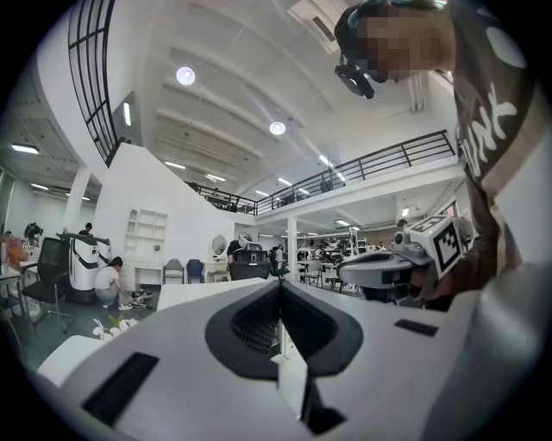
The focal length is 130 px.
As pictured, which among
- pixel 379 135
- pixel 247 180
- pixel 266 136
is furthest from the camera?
pixel 247 180

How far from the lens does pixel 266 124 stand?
3994 mm

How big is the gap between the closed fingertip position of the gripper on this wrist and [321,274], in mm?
3820

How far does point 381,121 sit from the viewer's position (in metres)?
2.968

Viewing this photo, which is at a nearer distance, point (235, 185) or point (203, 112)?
point (203, 112)

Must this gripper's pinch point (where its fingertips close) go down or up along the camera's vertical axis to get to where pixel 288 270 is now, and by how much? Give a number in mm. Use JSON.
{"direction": "down", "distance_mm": 1601}

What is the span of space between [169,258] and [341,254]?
4.436m

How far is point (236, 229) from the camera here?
5.257 meters

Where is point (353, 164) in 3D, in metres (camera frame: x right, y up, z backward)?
(2.330, 1.677, -3.461)

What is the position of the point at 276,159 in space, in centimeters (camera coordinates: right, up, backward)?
(-0.7, 251.7, -514.7)

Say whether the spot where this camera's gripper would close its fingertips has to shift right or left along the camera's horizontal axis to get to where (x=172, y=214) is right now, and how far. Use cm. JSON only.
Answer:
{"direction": "left", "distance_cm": 264.2}

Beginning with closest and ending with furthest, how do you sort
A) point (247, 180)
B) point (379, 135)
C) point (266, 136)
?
1. point (379, 135)
2. point (266, 136)
3. point (247, 180)

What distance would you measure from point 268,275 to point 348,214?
3.455m

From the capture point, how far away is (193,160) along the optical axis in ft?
17.202

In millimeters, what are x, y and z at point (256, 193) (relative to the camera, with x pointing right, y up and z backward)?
(-1013, 1345, -6466)

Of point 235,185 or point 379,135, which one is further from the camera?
point 235,185

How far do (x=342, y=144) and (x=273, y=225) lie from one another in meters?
4.064

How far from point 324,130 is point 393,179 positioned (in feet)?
9.398

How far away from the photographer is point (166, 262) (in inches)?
98.13

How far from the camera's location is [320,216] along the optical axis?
13.929ft

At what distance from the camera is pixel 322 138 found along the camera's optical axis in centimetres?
412.8

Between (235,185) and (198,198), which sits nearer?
(198,198)

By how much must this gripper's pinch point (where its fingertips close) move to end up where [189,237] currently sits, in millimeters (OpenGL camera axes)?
(-2329, -413, -2965)

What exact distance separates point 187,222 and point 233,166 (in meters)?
3.762

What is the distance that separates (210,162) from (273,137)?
3.211 meters

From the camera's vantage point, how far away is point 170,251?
263.4 centimetres

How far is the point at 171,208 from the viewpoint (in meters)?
2.777
